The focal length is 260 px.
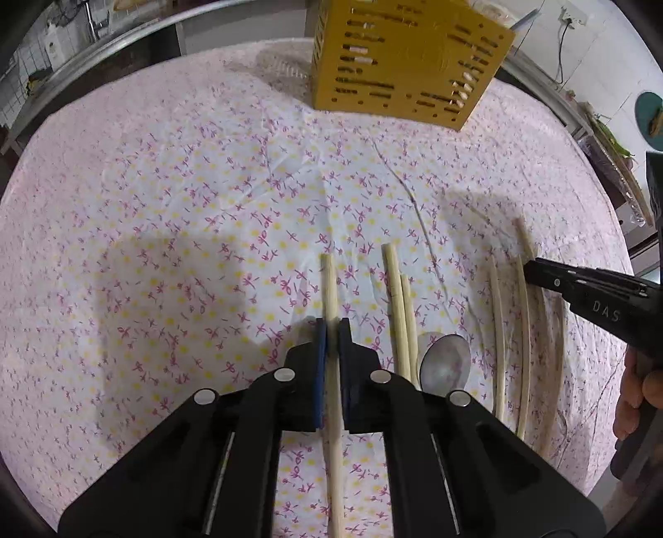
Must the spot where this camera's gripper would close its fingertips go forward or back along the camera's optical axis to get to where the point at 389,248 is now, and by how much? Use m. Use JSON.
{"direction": "forward", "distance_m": 0.020}

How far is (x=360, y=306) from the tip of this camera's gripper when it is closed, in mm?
21

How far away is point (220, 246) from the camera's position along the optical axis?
0.135 metres

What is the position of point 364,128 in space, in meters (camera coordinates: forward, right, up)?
(0.189, 0.028, 0.112)

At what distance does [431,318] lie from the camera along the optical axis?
139 mm

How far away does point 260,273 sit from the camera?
0.440 ft

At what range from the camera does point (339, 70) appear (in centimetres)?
15.6

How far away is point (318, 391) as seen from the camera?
0.074 metres

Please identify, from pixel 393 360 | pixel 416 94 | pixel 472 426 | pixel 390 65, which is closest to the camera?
pixel 472 426

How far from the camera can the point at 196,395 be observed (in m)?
0.065

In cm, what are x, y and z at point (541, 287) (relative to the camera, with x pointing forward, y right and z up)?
(15.0, 16.5, -1.8)

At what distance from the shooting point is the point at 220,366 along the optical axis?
0.372 ft

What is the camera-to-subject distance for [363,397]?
7.2 cm

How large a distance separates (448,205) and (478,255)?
4.3cm

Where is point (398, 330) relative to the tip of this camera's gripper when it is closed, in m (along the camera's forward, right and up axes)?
(0.003, 0.037, -0.002)

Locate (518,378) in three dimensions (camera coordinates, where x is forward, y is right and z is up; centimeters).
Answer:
(13.2, 13.3, -8.2)

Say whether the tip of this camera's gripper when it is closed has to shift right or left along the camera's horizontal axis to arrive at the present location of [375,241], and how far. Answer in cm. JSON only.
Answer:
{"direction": "right", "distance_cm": 2.7}

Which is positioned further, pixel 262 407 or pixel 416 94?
pixel 416 94

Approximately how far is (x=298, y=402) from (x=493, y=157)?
0.889ft

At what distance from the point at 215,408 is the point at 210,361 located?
0.194 ft

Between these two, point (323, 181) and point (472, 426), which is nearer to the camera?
point (472, 426)

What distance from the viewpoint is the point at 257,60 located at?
0.210 metres

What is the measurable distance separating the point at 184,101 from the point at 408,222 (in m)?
0.224

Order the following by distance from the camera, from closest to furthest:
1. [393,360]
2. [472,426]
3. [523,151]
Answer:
1. [472,426]
2. [393,360]
3. [523,151]

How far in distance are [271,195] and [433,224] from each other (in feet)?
0.353

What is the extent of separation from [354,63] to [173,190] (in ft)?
0.526

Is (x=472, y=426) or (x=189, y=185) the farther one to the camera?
(x=189, y=185)
